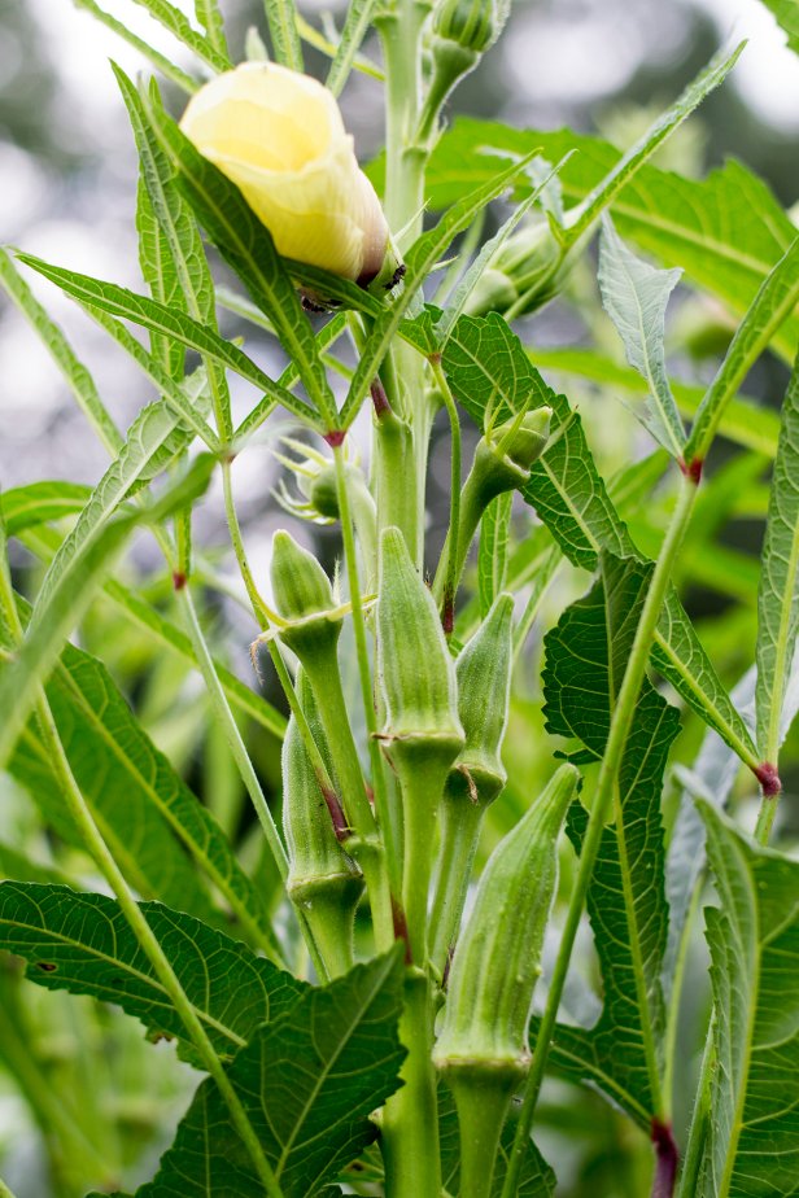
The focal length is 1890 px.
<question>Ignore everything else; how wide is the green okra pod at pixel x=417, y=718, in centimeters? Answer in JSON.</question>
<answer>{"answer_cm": 2.1}</answer>
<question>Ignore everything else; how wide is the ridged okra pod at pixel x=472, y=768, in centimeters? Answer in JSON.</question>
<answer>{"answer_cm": 1.7}</answer>
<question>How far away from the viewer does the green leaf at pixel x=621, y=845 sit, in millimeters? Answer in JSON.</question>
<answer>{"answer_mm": 608}</answer>
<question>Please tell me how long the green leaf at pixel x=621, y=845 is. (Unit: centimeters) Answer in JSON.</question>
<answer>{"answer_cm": 18.3}</answer>
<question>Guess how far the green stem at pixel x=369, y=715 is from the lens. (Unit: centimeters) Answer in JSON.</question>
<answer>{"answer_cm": 53.5}</answer>
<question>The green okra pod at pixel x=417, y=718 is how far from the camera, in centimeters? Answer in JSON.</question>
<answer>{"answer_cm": 55.1}</answer>
